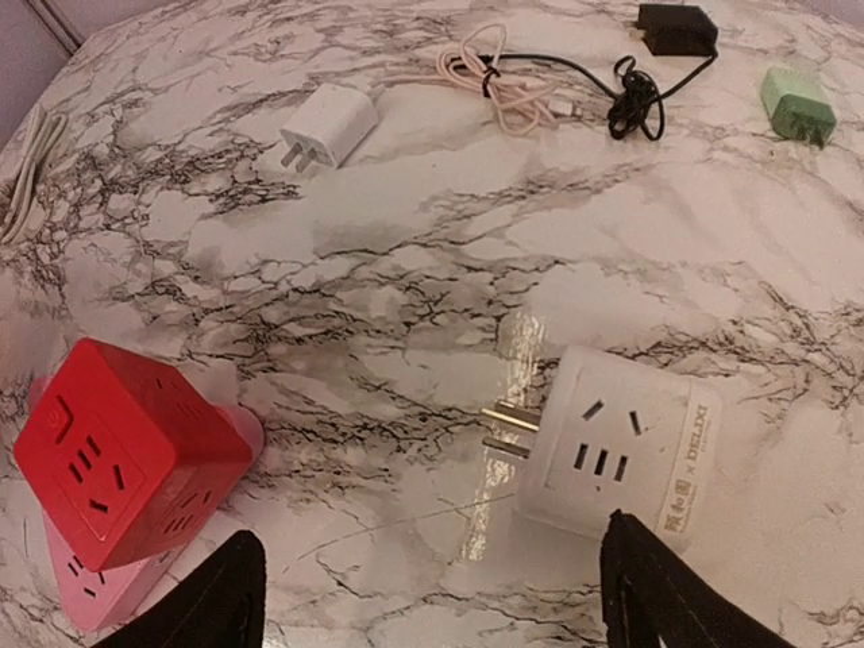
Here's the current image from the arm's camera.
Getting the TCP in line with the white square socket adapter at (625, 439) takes 2.3 in right and 0.1 in up.
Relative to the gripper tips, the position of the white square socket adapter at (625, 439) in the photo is higher.
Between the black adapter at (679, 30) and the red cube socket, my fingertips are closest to the red cube socket.
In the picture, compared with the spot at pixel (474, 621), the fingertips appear higher.
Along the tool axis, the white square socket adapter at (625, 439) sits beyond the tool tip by 1.3 in.
